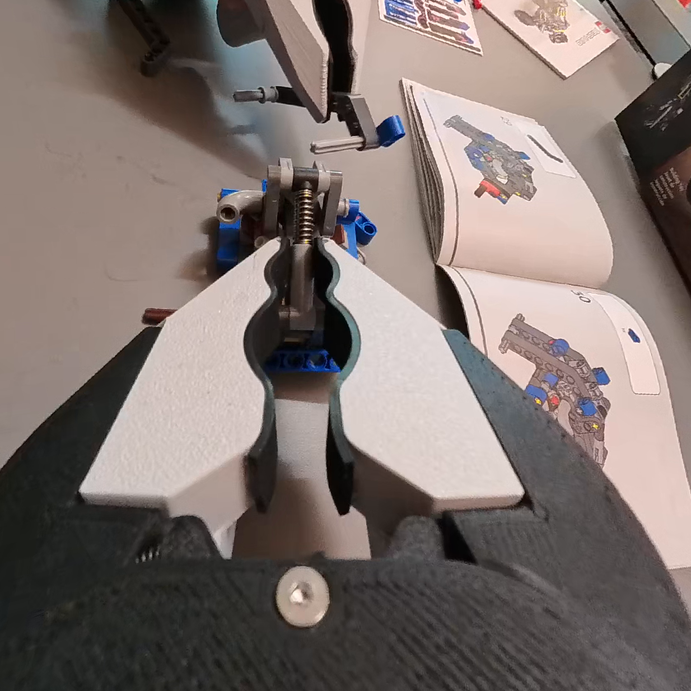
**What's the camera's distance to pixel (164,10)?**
~21.1 centimeters

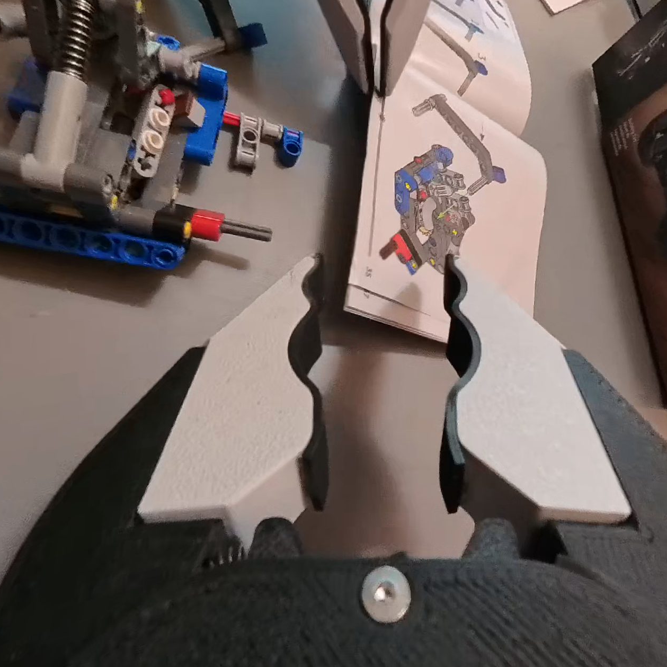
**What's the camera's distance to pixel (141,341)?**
~14.0 centimeters

